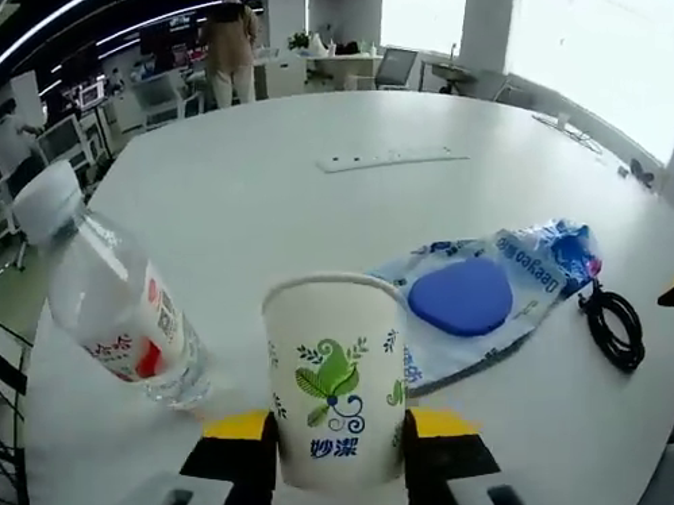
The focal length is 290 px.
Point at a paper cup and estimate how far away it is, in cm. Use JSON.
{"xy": [337, 323], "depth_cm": 9.7}
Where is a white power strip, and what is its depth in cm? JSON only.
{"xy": [337, 162], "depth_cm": 41.1}
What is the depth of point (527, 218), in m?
0.340
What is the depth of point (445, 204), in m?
0.345
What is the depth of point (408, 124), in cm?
56.6
